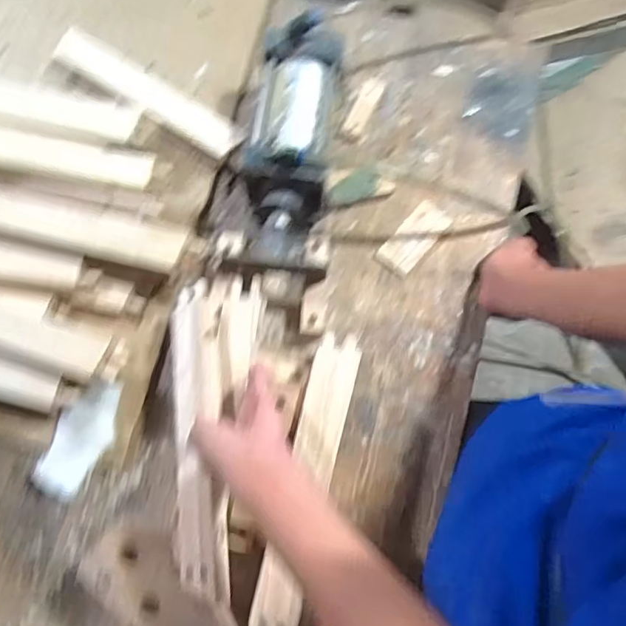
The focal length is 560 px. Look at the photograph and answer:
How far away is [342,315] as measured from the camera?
2.164 ft

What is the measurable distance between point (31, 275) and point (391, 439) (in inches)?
17.99

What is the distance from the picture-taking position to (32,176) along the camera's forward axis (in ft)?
2.110

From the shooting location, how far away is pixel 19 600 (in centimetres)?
60.7

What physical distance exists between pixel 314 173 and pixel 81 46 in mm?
391

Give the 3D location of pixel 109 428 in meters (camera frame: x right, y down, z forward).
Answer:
(-0.232, 0.131, 0.626)

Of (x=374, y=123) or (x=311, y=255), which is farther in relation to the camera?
(x=374, y=123)

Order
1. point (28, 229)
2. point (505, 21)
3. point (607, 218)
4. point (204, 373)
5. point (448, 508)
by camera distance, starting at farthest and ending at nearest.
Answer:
point (505, 21), point (607, 218), point (28, 229), point (204, 373), point (448, 508)

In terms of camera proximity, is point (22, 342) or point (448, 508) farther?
point (22, 342)

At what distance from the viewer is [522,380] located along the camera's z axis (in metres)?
1.379

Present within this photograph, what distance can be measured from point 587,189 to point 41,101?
4.107ft

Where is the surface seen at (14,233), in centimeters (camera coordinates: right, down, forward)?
(-34.9, -9.3, 64.3)

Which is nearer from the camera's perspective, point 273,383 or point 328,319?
point 273,383

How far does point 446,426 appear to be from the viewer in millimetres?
631

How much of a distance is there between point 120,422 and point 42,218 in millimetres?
253

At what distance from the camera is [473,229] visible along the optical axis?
693 mm

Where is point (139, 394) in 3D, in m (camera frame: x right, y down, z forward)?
(-0.207, 0.097, 0.656)

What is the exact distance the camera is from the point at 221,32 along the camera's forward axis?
78.1 cm

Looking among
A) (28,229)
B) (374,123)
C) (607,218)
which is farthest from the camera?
(607,218)

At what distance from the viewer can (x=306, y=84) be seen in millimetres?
654

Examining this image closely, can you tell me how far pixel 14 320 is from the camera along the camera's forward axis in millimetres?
613

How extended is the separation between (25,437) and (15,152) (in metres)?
0.329

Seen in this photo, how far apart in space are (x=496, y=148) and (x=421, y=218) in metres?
0.149
